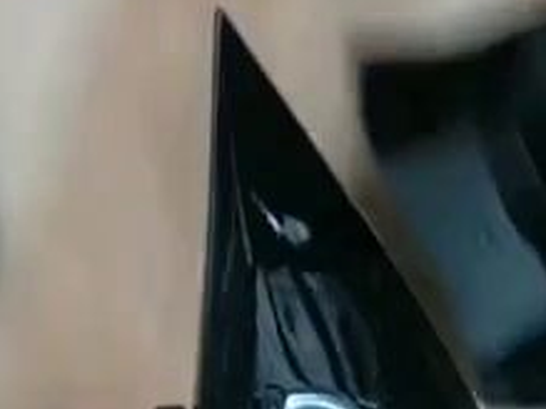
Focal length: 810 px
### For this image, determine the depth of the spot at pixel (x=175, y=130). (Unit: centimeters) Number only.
20.1

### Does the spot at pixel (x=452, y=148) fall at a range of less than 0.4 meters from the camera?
Yes

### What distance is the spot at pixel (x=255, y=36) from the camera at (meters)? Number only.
0.221

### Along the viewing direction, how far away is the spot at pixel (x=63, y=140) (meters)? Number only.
0.188

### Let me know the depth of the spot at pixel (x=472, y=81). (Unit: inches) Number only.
8.3

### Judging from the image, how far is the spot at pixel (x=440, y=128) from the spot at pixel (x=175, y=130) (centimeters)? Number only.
6.3

